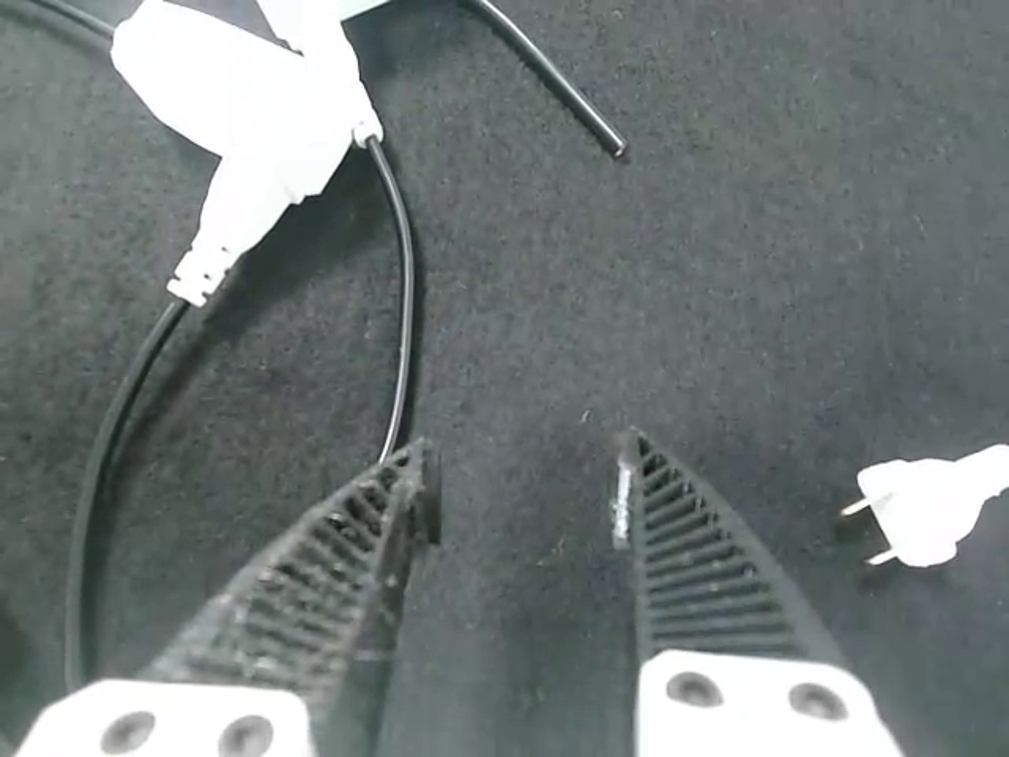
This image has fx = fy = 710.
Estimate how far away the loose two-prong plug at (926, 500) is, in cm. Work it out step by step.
Actual size ≈ 2.3 cm
Edges: (921, 459), (936, 563)
Apparent size = √((936 - 921)² + (563 - 459)²) = 105 px
Depth = focal length · actual size / apparent size = 710 · 2.3 / 105 = 15.6 cm
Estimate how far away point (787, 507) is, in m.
0.17
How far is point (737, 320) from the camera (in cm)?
17.6
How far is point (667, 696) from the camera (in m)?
0.08
